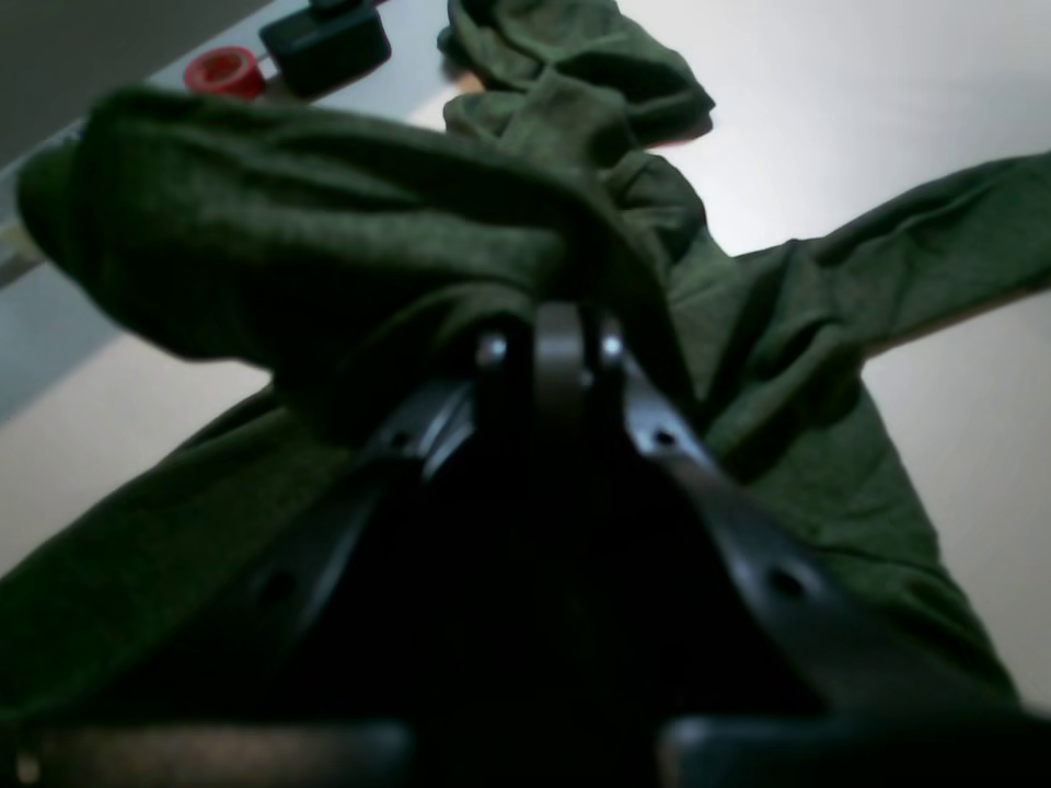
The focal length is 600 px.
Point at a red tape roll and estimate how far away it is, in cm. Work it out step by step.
Location: (221, 72)
Endpoints: (185, 72), (261, 72)
Size in the image = 261 - 185 = 76 px
Real size ≈ 4.4 cm
Depth = focal length · real size / size in the image = 600 · 4.4 / 76 = 34.7 cm
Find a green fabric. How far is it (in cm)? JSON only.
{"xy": [295, 239], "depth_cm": 11.5}
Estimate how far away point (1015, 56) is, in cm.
27.3
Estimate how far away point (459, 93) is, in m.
0.331
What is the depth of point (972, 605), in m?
0.163
